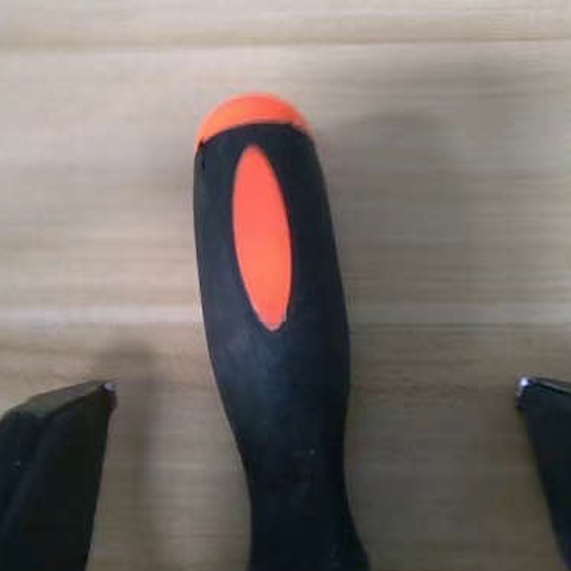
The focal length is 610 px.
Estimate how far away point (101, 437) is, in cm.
9.5
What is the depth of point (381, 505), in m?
0.105
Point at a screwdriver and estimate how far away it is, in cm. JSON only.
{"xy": [265, 245], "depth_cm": 9.9}
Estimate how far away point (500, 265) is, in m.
0.117
